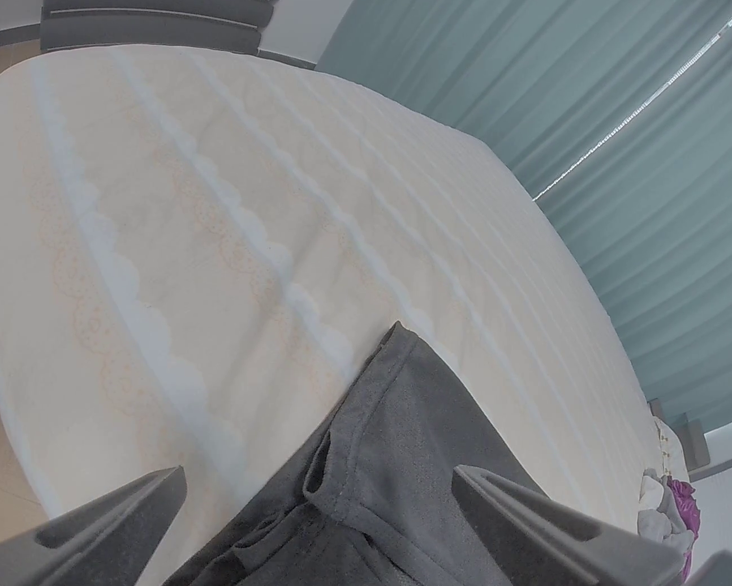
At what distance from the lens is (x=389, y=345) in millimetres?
167

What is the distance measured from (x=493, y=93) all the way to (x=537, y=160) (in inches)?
15.98

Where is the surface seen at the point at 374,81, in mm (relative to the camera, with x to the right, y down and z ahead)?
(89, -1334, 1667)

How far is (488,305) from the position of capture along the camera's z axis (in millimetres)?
297

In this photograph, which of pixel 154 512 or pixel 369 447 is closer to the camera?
pixel 154 512

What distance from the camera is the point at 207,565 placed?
6.5 cm

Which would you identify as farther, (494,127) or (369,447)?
(494,127)

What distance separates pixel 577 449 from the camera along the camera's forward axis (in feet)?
0.936

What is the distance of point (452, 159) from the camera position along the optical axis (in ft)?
1.905

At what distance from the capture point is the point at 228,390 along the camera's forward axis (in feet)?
0.360

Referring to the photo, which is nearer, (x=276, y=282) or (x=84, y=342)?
(x=84, y=342)

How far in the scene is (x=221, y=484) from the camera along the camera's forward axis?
8.6cm

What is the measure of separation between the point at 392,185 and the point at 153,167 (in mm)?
230

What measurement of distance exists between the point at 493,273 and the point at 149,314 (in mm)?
352

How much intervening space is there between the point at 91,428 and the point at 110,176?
133 millimetres

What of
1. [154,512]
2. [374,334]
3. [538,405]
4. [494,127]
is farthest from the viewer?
[494,127]

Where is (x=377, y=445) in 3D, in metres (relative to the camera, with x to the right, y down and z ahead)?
(0.007, 0.072, 0.129)

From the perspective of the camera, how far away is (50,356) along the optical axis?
0.071 m

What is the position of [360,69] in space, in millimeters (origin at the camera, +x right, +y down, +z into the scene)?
(10, -1448, 1681)

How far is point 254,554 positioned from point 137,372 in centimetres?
8.2

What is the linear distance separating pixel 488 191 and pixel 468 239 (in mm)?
330

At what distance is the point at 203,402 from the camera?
0.100 meters

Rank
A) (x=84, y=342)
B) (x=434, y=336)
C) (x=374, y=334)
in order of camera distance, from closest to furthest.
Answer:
(x=84, y=342) → (x=374, y=334) → (x=434, y=336)
